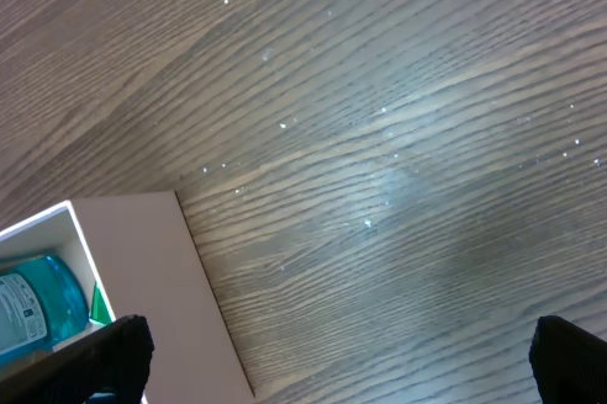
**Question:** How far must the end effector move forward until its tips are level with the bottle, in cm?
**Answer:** 16.4 centimeters

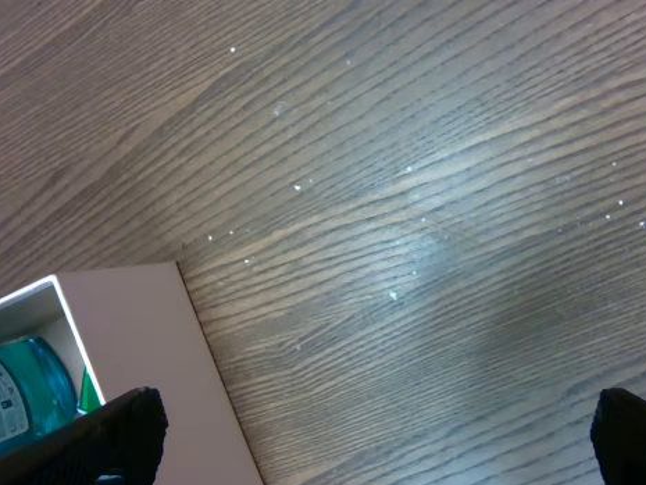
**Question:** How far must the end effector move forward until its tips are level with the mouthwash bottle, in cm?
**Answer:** 16.4 centimeters

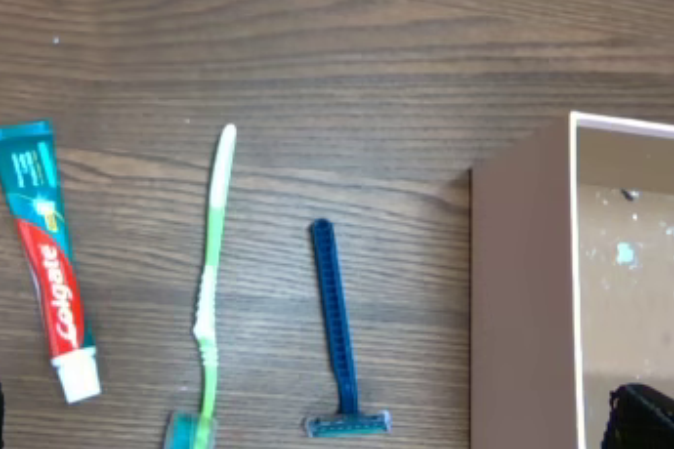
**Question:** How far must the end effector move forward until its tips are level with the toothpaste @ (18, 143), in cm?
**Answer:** 23.0 centimeters

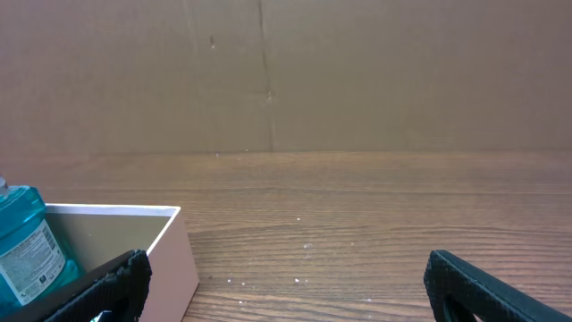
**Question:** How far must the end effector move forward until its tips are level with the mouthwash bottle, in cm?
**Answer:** 13.2 centimeters

